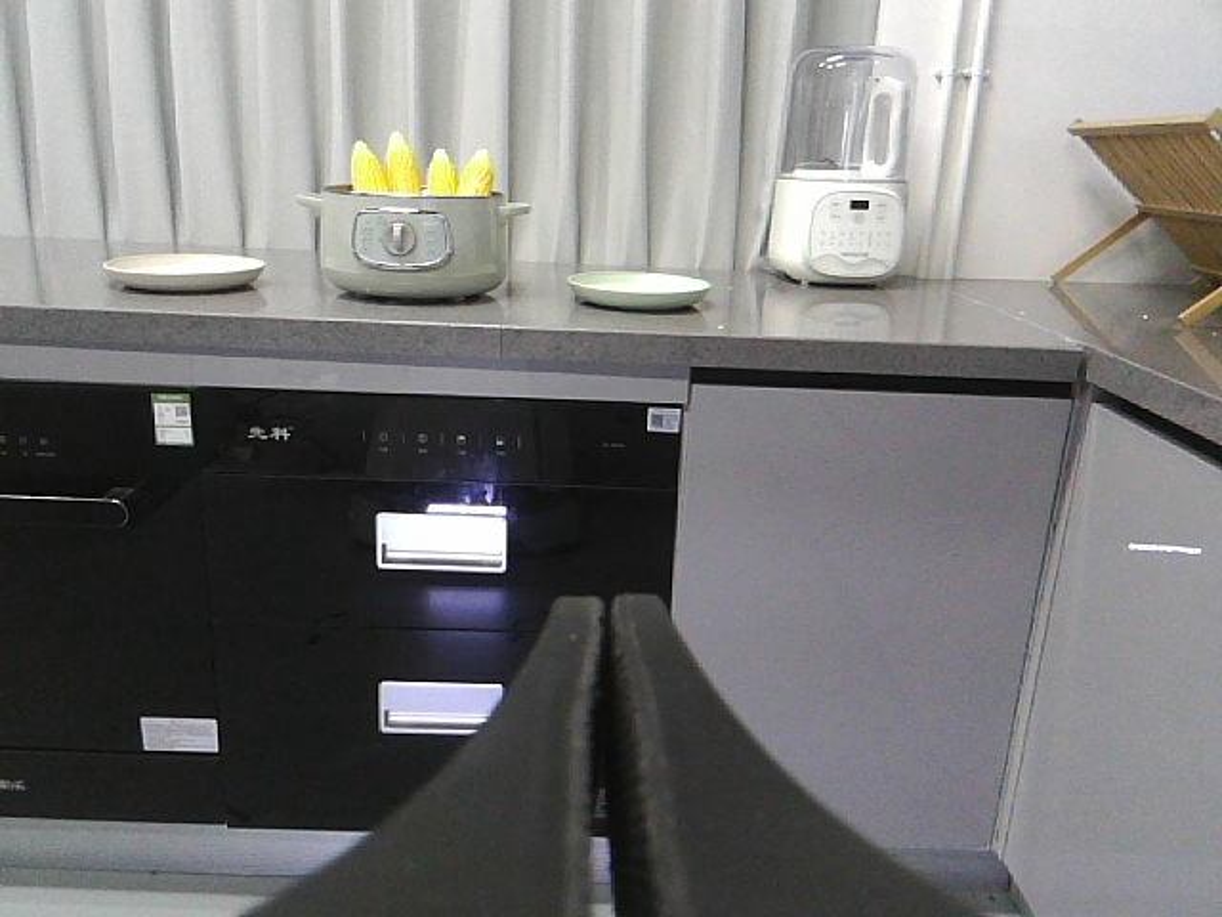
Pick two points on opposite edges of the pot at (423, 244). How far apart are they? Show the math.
Physical span: about 25.7 cm
Edge pixels: (319, 239), (506, 249)
Apparent span = sqrt((506 - 319)^2 + (249 - 239)^2) = 187 px
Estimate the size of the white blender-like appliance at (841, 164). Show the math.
Physical span: about 36.8 cm
Edge pixels: (832, 284), (850, 47)
Apparent span = sqrt((850 - 832)^2 + (284 - 47)^2) = 238 px
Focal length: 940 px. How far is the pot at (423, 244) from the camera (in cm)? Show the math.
Distance = focal length * physical span / apparent span = 940 * 25.7 / 187 = 129.2 cm
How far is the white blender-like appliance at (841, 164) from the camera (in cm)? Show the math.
Distance = focal length * physical span / apparent span = 940 * 36.8 / 238 = 145.3 cm
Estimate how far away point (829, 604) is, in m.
1.225
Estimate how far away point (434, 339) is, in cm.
111.5
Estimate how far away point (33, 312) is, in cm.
109.5
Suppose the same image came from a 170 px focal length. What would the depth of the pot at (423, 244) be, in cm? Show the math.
Distance = focal length * physical span / apparent span = 170 * 25.7 / 187 = 23.4 cm
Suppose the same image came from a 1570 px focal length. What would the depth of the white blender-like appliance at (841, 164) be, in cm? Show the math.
Distance = focal length * physical span / apparent span = 1570 * 36.8 / 238 = 242.8 cm
